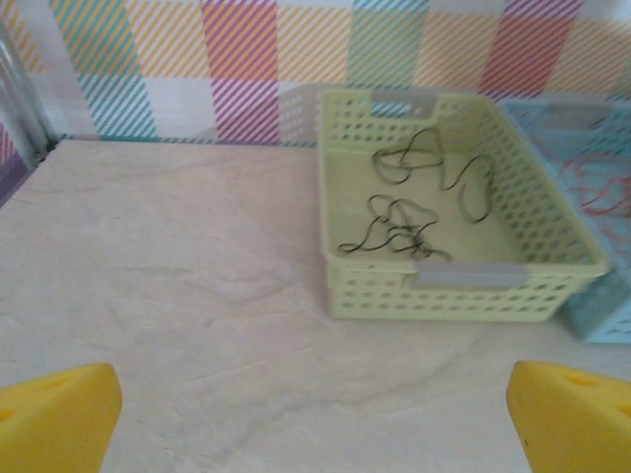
### depth check: the surface at (x=76, y=436) vs the green basket at (x=444, y=296), which is farther
Of the surface at (x=76, y=436) and the green basket at (x=444, y=296), the more distant from the viewpoint is the green basket at (x=444, y=296).

### Does the gap between the lens and the surface at (x=134, y=322) exceed 25cm?
Yep.

### Is the surface at (x=103, y=427) nearer the camera than the surface at (x=205, y=431) is?
Yep.

### Compared with the surface at (x=227, y=324), is the surface at (x=148, y=168) closer to the camera?
Nope.

### Find the distance between the surface at (x=254, y=311) and the camera. I need it in cm.
The estimated depth of the surface at (x=254, y=311) from the camera is 33.5cm.

